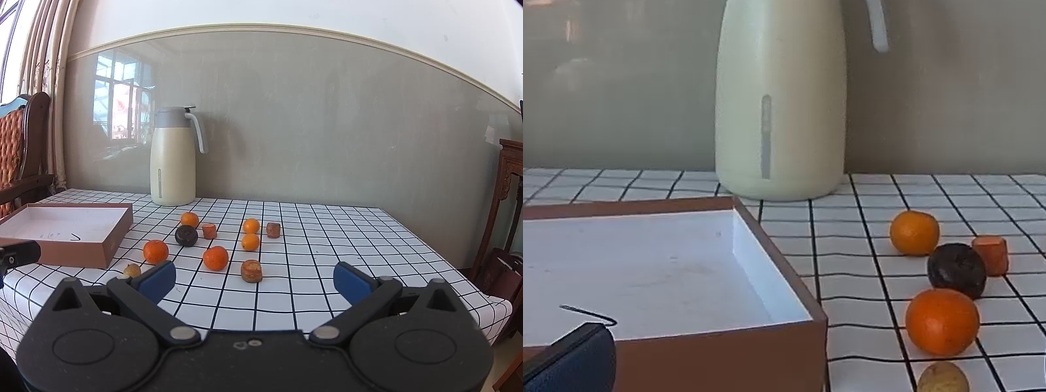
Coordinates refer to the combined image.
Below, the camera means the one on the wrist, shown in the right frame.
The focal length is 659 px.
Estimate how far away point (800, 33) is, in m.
0.612
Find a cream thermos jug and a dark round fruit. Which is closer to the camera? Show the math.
Cream thermos jug: at (779, 66), depth ≈ 61.2 cm
Dark round fruit: at (958, 270), depth ≈ 43.8 cm
Comparison: 43.8 < 61.2
Closer: dark round fruit
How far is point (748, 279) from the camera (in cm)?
45.6
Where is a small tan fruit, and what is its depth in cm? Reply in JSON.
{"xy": [941, 389], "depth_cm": 30.5}
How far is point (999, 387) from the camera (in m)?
0.338
